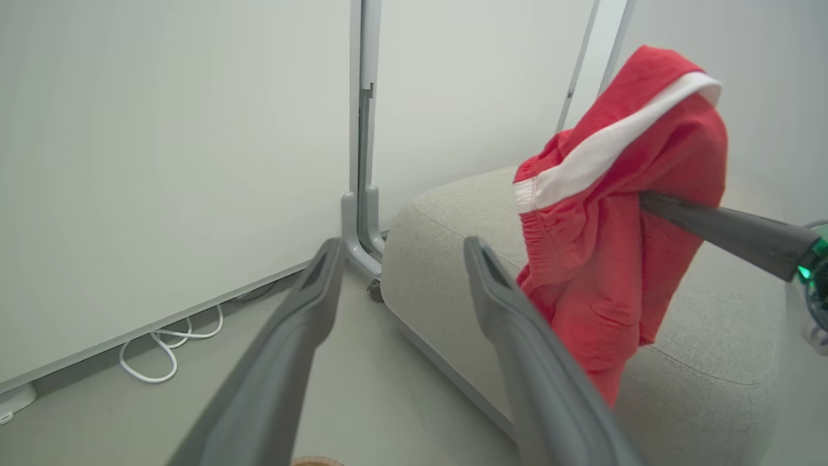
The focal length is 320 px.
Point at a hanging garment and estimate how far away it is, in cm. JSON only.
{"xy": [614, 213], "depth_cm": 17.3}
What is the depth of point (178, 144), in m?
0.516
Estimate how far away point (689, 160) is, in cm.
14.9
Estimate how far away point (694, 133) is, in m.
0.137
